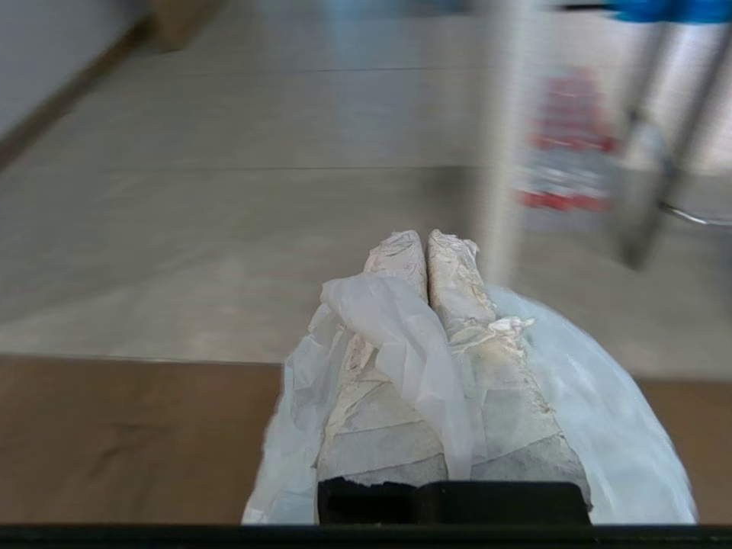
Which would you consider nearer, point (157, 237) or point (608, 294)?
point (608, 294)

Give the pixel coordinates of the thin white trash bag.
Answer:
[600,412]

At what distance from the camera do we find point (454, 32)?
6.321 ft

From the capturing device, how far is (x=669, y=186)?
32.71 inches

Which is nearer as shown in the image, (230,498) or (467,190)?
(230,498)

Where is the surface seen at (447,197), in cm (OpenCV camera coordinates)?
(19.6, -18.5, 119.6)

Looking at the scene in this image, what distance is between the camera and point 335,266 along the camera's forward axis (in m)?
1.053

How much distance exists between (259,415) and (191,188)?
2.354 ft

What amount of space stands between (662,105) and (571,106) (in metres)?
0.595

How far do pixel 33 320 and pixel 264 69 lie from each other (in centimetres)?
119.6

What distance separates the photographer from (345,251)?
3.566ft

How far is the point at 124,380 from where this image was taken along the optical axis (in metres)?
0.886

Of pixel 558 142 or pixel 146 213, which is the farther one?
pixel 146 213

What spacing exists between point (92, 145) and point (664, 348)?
1.577 meters

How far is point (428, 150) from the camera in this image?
134.5 centimetres

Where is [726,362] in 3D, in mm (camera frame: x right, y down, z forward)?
(618, 151, 822)

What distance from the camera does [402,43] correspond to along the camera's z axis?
187.8 centimetres

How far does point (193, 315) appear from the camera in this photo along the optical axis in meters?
0.983
